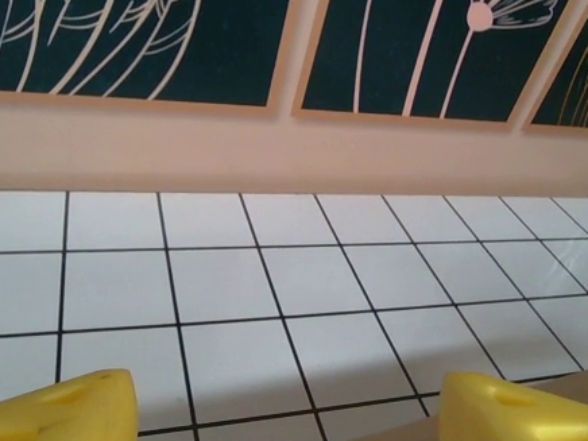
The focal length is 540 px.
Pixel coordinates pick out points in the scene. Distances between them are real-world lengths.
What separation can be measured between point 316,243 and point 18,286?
31.2cm

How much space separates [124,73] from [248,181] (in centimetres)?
20.3

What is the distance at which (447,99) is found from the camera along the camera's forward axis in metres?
0.682

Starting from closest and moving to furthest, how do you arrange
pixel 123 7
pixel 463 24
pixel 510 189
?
pixel 123 7 → pixel 463 24 → pixel 510 189

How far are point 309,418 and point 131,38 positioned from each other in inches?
15.35

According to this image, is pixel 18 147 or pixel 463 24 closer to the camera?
pixel 18 147

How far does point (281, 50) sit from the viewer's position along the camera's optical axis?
571 millimetres

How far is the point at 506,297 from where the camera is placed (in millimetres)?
620

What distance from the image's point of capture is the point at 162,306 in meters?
0.493

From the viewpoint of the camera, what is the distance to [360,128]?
66.9 cm

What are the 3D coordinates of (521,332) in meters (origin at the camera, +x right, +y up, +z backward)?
(0.243, -0.119, -0.579)

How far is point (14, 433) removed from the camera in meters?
0.071

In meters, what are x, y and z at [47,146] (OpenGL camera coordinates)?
(-0.263, 0.079, -0.559)

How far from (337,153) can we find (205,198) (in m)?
0.179

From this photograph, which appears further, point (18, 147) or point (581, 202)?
point (581, 202)

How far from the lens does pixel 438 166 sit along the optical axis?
2.467 ft

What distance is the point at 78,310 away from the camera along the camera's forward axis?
1.532 ft

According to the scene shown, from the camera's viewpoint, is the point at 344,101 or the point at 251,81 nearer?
the point at 251,81

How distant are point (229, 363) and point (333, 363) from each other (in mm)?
95

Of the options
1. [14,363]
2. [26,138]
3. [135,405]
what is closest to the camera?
[135,405]

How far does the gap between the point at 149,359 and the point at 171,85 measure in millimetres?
284

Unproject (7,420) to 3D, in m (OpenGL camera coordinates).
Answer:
(-0.039, -0.027, -0.072)

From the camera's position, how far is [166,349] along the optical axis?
457mm
